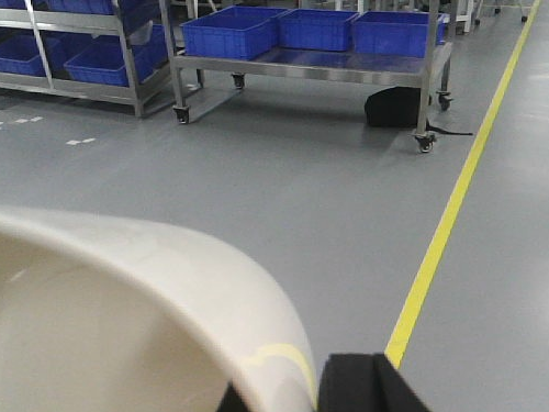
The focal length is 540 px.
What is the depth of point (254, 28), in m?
2.81
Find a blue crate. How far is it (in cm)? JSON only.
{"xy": [304, 28], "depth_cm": 294.5}
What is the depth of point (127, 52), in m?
2.96
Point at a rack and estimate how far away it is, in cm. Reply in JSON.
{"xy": [136, 93], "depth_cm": 308.6}
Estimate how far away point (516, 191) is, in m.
2.28
